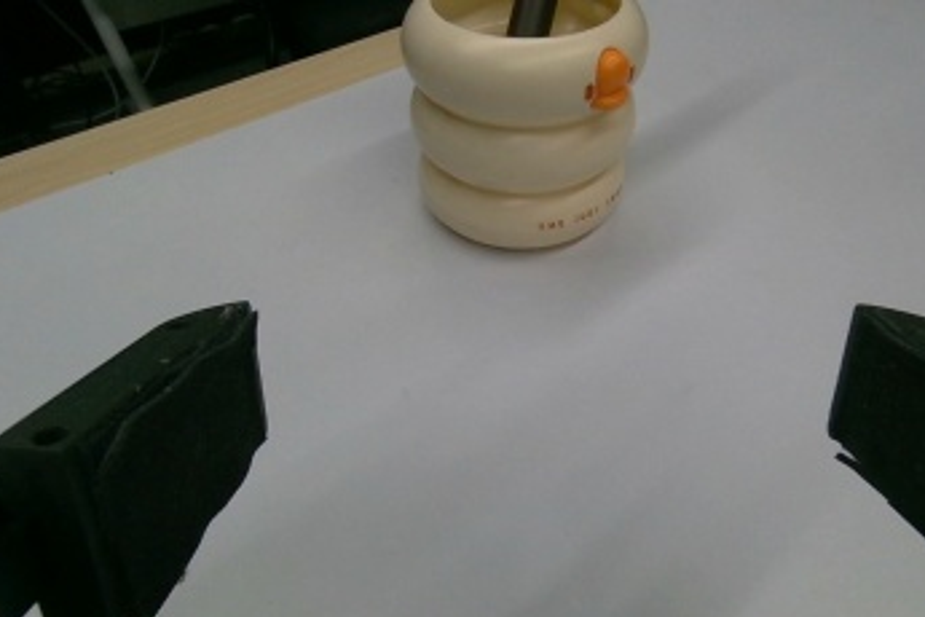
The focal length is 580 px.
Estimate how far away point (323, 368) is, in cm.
23.4
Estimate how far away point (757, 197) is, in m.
0.309
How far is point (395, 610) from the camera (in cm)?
17.6
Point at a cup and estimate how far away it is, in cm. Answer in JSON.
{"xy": [521, 100], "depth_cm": 21.6}
